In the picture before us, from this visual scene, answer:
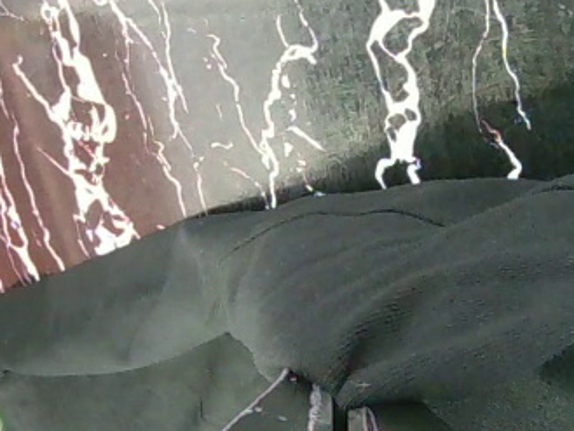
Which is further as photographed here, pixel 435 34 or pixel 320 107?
pixel 320 107

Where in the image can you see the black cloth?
(482, 292)

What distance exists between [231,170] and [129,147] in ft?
0.24

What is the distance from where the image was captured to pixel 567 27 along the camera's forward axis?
221 mm

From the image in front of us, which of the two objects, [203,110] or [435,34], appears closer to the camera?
[435,34]

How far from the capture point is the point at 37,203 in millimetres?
456

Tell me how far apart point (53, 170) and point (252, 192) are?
162 mm

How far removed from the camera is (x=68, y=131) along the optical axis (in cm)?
41.1

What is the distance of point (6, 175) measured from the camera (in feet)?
1.55

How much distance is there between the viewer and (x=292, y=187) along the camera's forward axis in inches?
12.44

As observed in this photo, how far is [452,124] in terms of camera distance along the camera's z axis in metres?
0.26

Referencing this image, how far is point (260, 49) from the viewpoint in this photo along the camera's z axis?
12.02 inches

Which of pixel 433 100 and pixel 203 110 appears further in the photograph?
pixel 203 110

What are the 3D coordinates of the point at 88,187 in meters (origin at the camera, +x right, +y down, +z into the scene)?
(-0.117, -0.016, 0.417)

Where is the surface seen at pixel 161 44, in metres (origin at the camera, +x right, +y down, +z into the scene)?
(-0.060, -0.083, 0.343)

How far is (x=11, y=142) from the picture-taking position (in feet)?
1.49

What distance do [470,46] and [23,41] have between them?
0.28m

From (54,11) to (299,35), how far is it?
167mm
